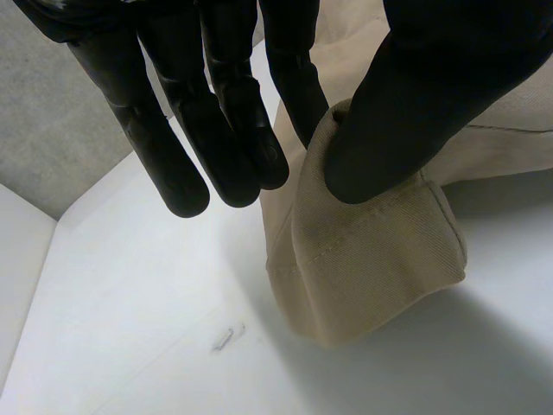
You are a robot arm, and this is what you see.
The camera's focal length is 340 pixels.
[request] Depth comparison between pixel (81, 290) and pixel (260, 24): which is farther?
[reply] pixel (260, 24)
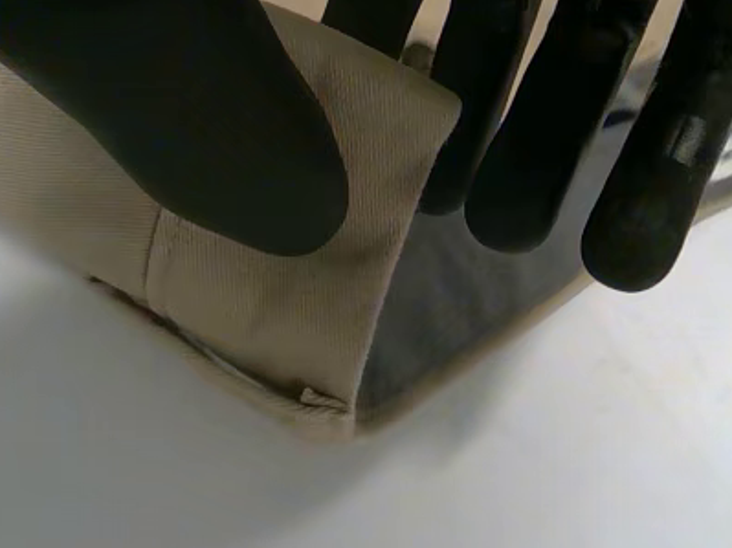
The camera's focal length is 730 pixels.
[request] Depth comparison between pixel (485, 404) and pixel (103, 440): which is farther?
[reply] pixel (485, 404)
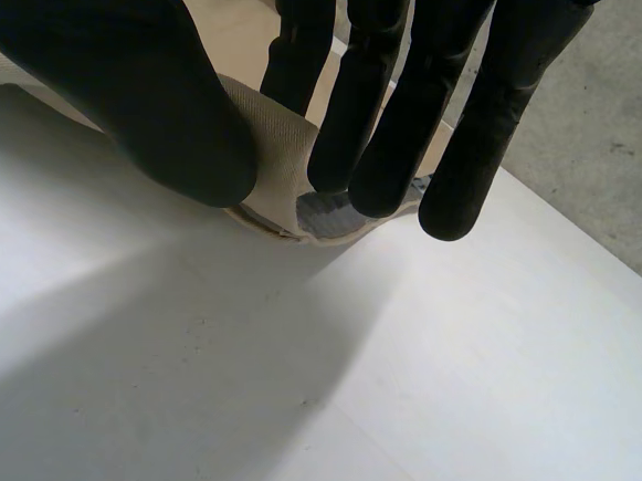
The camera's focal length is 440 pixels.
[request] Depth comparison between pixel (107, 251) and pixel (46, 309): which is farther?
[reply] pixel (107, 251)
